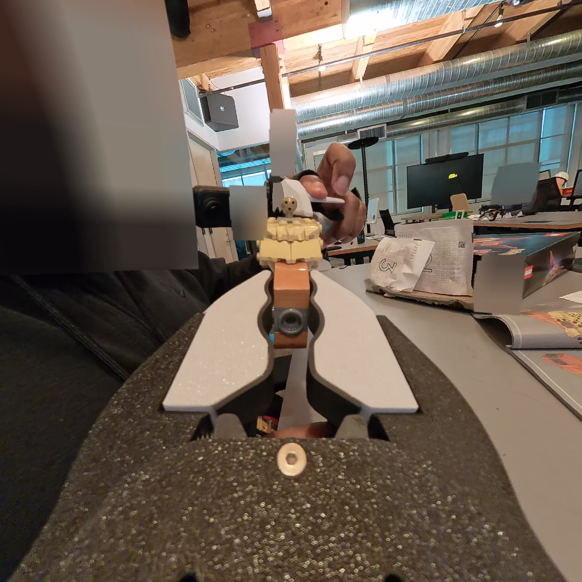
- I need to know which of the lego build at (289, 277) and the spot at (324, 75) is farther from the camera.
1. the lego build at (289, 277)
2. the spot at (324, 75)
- 2
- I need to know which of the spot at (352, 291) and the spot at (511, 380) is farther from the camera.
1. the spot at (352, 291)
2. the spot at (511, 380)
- 1
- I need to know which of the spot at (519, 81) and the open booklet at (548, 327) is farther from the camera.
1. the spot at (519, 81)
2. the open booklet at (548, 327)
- 1
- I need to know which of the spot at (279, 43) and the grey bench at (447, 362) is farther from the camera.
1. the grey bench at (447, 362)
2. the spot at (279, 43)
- 2
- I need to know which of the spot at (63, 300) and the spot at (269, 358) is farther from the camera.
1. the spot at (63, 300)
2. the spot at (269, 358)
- 1
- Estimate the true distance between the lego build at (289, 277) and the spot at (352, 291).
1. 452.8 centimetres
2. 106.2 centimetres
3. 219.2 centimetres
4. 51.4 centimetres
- 4
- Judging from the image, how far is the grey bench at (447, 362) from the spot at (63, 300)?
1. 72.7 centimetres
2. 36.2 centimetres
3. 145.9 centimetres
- 2
